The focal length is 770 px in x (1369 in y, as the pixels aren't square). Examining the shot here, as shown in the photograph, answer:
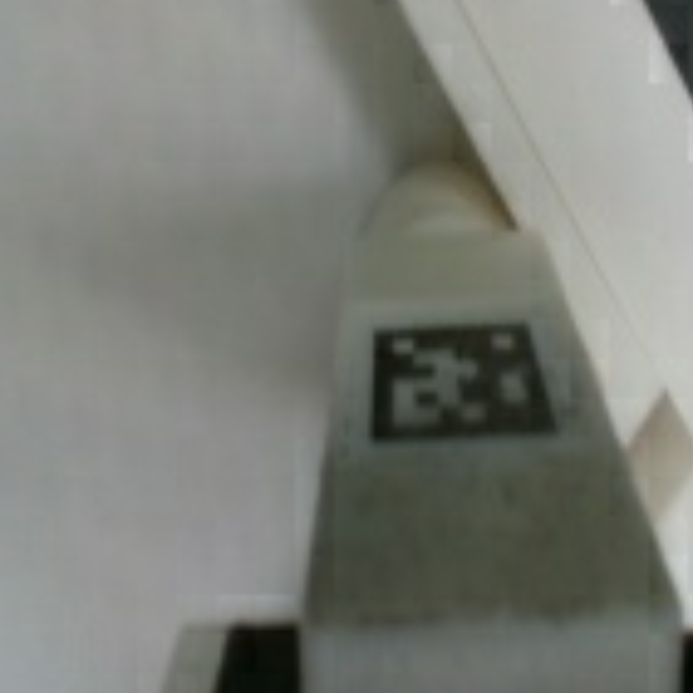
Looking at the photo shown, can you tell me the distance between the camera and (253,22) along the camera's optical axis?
5.70 inches

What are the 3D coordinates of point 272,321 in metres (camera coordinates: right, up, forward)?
(-0.014, 0.003, 0.155)

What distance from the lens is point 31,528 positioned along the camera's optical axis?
6.55 inches

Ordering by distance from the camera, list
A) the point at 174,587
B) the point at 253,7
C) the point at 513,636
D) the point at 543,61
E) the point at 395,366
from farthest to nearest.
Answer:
1. the point at 174,587
2. the point at 253,7
3. the point at 543,61
4. the point at 395,366
5. the point at 513,636

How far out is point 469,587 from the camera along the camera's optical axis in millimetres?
65

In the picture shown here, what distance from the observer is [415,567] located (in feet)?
0.218

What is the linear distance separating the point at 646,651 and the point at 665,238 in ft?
0.222

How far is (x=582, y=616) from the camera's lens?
6.3 cm

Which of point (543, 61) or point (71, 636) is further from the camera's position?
point (71, 636)

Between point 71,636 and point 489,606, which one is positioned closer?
point 489,606

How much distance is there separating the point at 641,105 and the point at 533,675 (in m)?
0.071

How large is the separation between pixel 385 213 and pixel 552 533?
7.2 cm

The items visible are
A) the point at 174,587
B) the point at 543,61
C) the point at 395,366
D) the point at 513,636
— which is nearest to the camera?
the point at 513,636

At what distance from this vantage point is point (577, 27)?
0.115 meters

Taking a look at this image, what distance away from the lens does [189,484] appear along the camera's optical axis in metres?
0.162

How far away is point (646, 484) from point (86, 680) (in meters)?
0.116

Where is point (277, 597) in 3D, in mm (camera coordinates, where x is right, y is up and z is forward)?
(-14, -29, 165)

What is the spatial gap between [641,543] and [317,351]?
0.311ft

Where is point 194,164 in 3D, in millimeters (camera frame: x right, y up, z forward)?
(-29, 20, 151)

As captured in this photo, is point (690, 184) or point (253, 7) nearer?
point (690, 184)

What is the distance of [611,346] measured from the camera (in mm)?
124

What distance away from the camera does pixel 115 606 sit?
0.168 meters

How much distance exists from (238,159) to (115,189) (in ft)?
0.078
